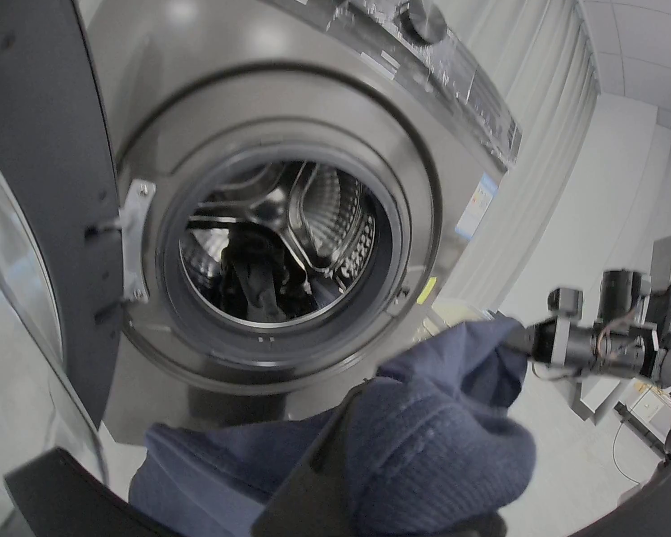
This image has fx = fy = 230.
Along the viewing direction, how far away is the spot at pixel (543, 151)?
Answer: 113.0 centimetres
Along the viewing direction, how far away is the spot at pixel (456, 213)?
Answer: 33.9 centimetres
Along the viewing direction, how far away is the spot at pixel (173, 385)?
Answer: 29.2 centimetres
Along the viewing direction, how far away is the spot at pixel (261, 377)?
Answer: 36.2 centimetres
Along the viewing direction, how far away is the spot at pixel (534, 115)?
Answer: 93.1 centimetres
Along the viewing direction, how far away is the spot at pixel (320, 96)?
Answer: 19.8 centimetres
